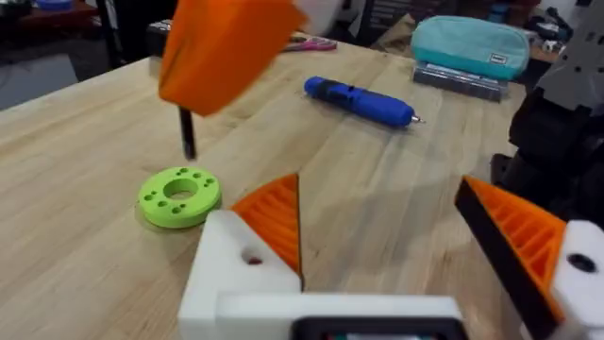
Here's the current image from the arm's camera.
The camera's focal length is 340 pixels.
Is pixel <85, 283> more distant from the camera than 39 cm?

no

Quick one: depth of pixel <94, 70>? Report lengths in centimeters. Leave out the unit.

252.9

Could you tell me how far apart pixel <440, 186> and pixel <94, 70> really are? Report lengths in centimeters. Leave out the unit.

277.6

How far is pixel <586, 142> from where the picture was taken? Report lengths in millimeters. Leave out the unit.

343

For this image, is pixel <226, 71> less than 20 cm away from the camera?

yes

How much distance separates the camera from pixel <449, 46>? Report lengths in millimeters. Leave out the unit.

751

